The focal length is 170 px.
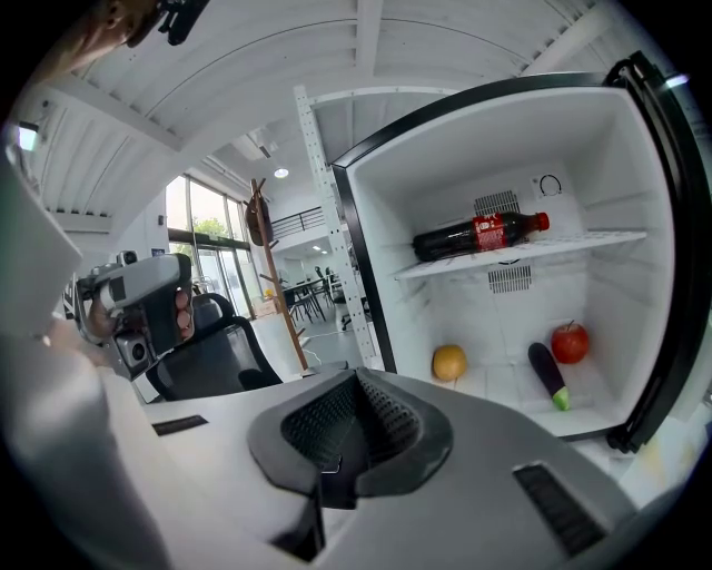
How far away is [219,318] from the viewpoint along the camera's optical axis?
608mm

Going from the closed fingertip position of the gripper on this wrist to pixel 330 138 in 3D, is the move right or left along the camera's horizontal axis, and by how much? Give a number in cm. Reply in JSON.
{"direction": "left", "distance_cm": 13.9}

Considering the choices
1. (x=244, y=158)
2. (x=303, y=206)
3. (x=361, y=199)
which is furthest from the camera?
(x=303, y=206)

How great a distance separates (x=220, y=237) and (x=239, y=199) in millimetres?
1838

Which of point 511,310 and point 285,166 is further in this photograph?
point 285,166

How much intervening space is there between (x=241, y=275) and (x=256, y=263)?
0.966m

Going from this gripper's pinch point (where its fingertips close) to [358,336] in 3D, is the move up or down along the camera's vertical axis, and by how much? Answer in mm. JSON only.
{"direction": "down", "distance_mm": 139}

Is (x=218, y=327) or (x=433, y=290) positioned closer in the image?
(x=433, y=290)

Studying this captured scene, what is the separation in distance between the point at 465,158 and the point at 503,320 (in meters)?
0.325

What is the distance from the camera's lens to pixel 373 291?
0.220 metres

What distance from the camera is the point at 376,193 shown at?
226 millimetres

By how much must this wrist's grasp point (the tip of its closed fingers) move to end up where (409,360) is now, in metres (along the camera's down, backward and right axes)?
(0.068, -0.145, 0.093)

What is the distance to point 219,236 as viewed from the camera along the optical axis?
153.42 inches

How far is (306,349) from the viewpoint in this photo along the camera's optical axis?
2151 millimetres

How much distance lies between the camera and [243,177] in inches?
165.04

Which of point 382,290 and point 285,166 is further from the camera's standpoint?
point 285,166

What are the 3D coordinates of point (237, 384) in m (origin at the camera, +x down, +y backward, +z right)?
(0.420, -0.563, -0.503)

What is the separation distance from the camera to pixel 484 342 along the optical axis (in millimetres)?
323

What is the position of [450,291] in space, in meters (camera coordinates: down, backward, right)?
(0.013, -0.352, 0.212)

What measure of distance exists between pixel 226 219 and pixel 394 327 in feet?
19.980

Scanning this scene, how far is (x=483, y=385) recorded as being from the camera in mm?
264

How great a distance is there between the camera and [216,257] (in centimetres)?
371.2

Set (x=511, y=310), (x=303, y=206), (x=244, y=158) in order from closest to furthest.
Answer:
(x=511, y=310), (x=244, y=158), (x=303, y=206)

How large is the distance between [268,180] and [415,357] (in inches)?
267.37

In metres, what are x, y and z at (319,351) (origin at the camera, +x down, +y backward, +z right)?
(0.846, -2.052, -0.469)

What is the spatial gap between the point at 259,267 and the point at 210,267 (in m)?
2.048

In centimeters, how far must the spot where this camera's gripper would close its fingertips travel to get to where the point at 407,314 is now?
17.7
